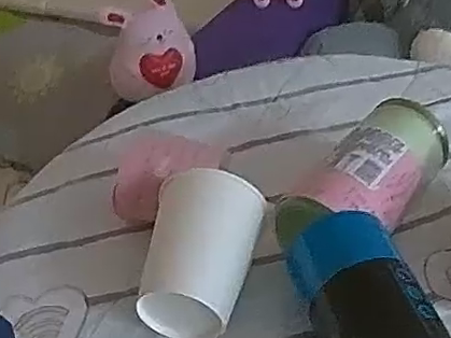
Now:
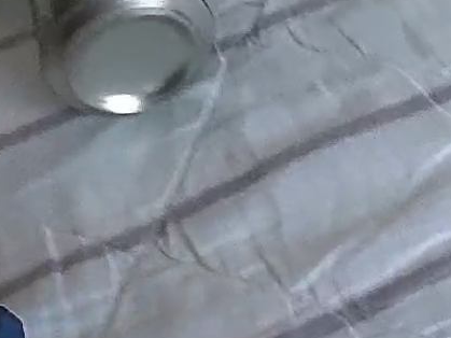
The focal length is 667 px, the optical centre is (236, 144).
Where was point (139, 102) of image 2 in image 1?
out of view
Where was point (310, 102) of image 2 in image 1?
out of view
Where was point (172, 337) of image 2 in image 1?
out of view
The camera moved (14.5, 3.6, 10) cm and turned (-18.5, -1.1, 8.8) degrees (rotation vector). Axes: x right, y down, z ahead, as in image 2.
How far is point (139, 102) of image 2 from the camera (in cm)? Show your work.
Same point in image 1: out of view, so can't triangulate
Depth ≈ 25.4 cm
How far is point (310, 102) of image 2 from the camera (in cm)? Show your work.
Same point in image 1: out of view, so can't triangulate
Depth ≈ 24.3 cm
